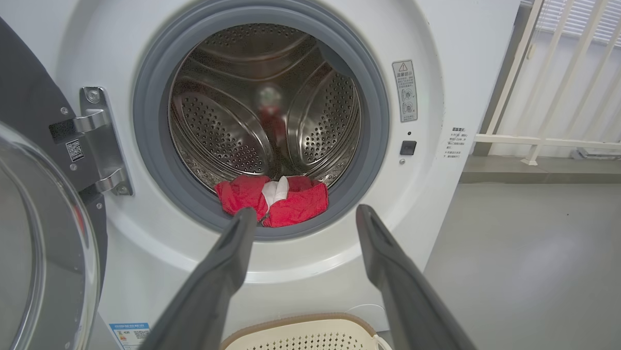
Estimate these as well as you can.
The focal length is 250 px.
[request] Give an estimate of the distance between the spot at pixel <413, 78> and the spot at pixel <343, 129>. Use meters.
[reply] approximately 0.397 meters
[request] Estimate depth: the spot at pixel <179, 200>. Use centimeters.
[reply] approximately 35.7 centimeters
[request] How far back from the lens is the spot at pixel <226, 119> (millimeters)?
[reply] approximately 679 millimeters
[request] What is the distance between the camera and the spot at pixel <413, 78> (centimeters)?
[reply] approximately 33.3 centimeters
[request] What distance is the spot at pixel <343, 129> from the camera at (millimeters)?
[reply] approximately 728 millimeters
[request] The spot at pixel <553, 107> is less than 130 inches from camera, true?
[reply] yes
